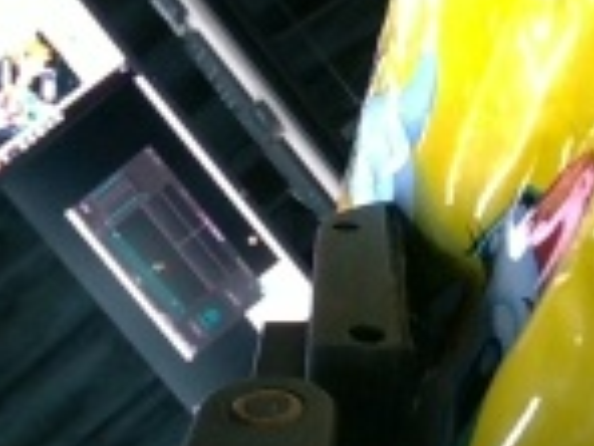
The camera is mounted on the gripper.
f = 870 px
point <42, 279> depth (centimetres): 243
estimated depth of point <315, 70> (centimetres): 218
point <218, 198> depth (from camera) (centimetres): 186
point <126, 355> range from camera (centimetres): 246
